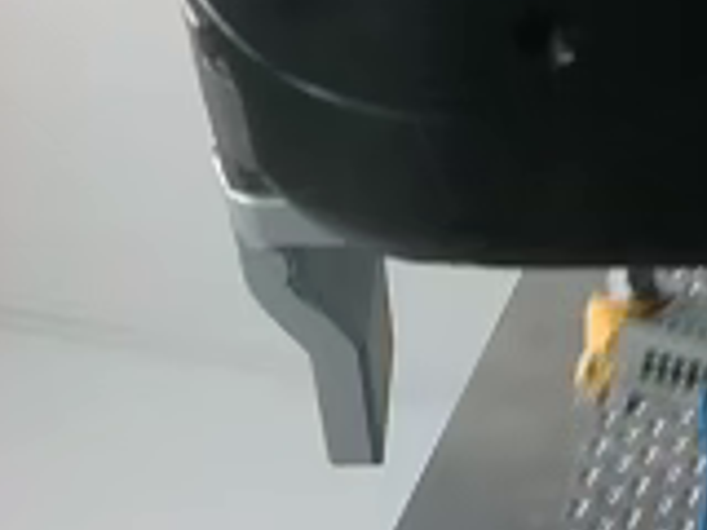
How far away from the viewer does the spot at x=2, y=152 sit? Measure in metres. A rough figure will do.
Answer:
~1.8 m
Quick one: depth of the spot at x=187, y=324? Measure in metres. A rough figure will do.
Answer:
~1.8 m
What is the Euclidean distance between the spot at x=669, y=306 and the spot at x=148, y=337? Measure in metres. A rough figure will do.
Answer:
~1.5 m
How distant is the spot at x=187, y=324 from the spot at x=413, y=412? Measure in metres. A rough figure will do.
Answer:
~0.3 m
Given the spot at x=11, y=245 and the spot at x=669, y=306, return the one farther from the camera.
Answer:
the spot at x=11, y=245
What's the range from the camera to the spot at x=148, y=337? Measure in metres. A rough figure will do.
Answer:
~1.8 m
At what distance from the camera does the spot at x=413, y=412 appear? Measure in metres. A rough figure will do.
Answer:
~1.7 m
